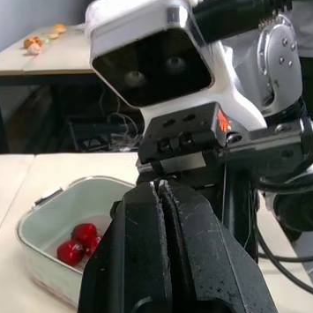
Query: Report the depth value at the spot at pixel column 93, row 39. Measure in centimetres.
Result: About 13.4 cm
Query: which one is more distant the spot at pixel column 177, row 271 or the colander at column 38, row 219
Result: The colander at column 38, row 219
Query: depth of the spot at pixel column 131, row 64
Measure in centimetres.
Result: About 13.6 cm
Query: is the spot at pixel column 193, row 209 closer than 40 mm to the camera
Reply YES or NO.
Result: NO
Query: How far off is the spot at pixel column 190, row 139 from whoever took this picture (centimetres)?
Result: About 14.6 cm
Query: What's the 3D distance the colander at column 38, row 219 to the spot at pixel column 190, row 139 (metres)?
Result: About 0.306 m
